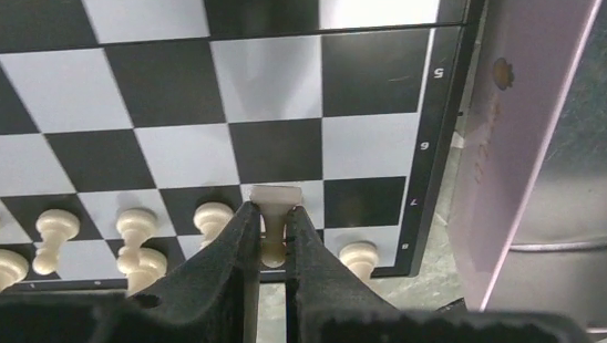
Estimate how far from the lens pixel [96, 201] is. ~18.7 cm
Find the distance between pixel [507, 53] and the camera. ~13.9 cm
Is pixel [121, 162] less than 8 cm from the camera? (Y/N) N
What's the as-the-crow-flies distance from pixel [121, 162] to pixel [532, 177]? ~13.4 cm
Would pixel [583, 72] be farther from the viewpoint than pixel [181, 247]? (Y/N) N
